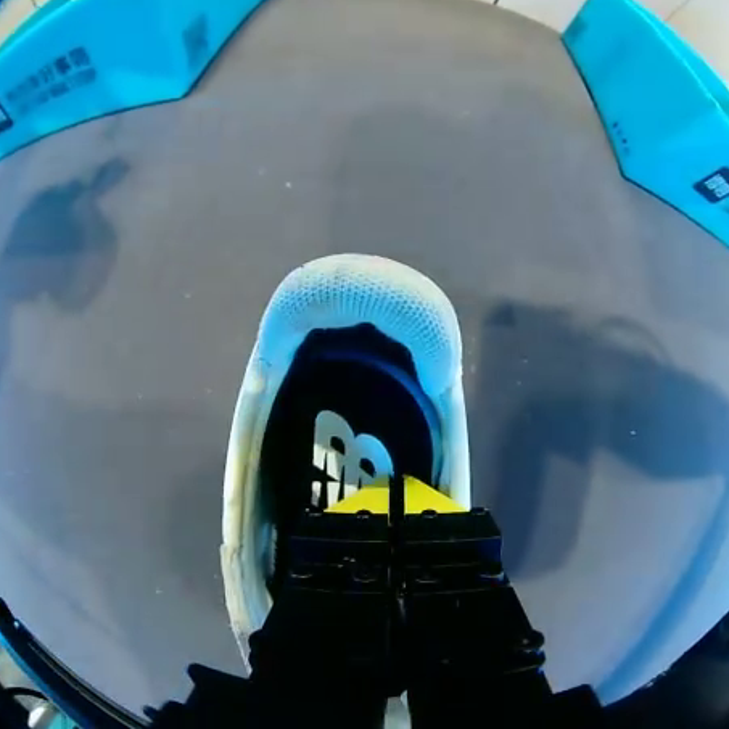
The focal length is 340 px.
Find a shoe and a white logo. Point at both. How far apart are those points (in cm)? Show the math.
Shoe: pixel (298, 440), depth ≈ 10.2 cm
White logo: pixel (362, 459), depth ≈ 10.6 cm
Offset in the image plane ≈ 2.1 cm
Depth offset = 10.6 - 10.2 = 0.4 cm
Distance = √(offset in the image plane² + depth offset²) = √(2.1² + 0.4²) = 2.1 cm
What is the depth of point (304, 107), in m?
0.195
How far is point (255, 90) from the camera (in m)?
0.189
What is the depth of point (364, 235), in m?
0.190
